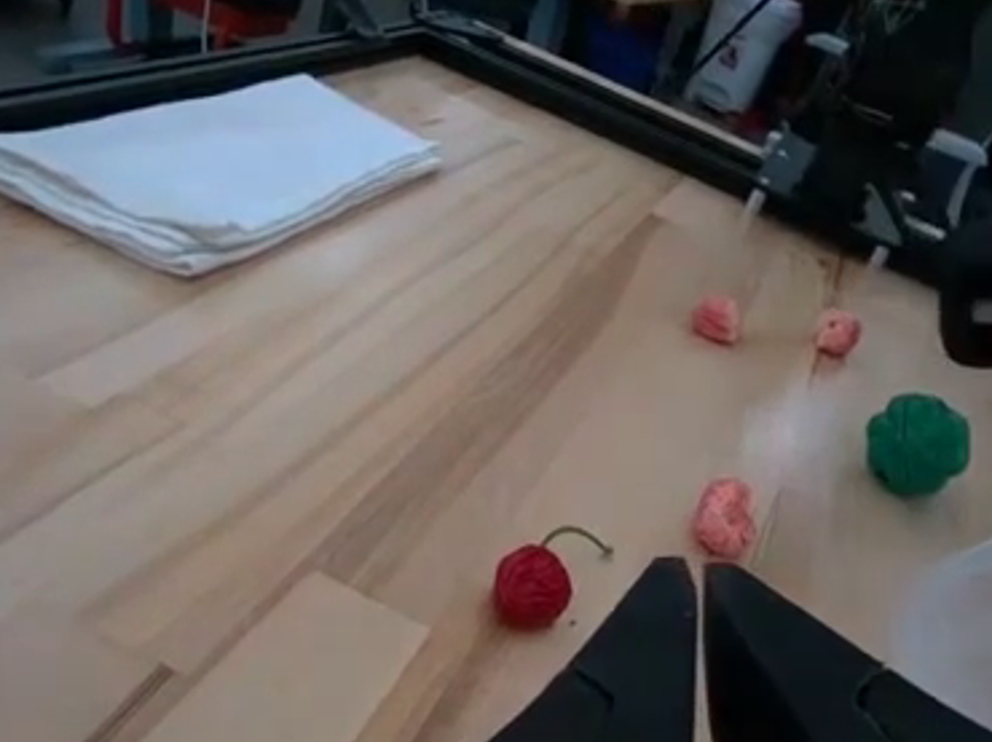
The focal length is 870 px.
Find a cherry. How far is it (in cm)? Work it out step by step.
Pixel: (529, 585)
Edges: (514, 552), (570, 597)
Size in pixels = √((570 - 514)² + (597 - 552)²) = 72 px
True size ≈ 2.4 cm
Depth = focal length × true size / size in pixels = 870 × 2.4 / 72 = 29.0 cm
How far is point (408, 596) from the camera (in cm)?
27.6
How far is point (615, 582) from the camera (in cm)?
31.4
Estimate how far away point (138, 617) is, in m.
0.237
